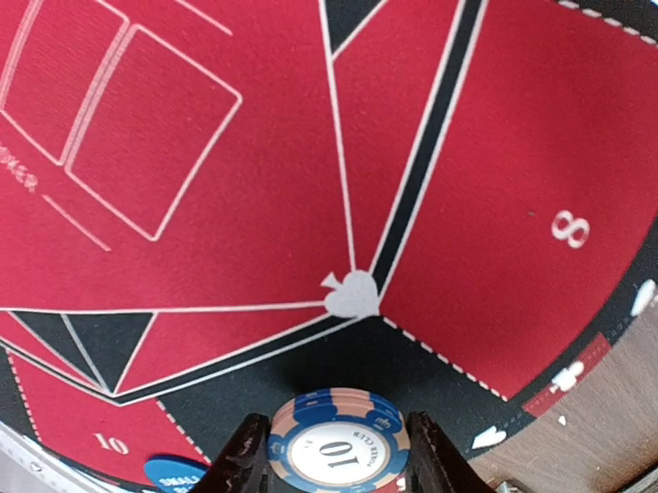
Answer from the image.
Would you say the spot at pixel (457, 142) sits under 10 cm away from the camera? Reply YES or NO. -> YES
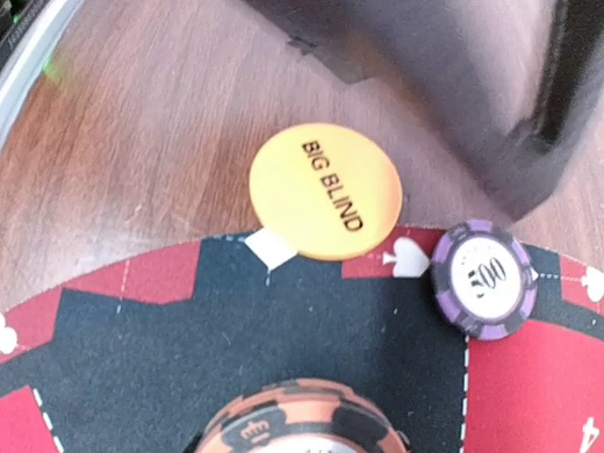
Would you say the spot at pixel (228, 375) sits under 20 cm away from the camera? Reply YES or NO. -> YES
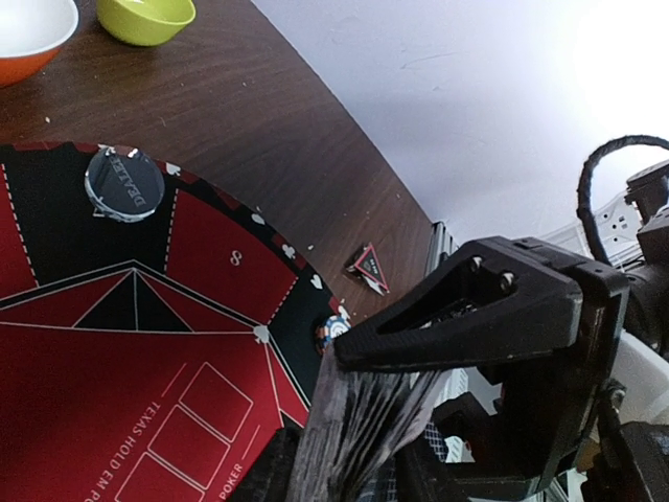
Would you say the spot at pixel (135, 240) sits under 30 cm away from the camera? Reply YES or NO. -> YES
